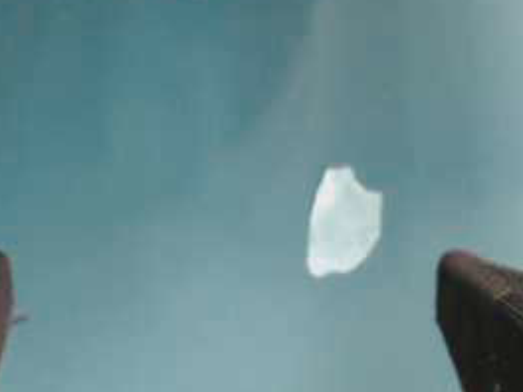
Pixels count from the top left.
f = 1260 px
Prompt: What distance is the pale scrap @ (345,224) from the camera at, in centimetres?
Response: 21.2 centimetres

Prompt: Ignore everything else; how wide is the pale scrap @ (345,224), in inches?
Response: 0.5 inches

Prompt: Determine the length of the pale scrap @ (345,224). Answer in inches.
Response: 0.7 inches

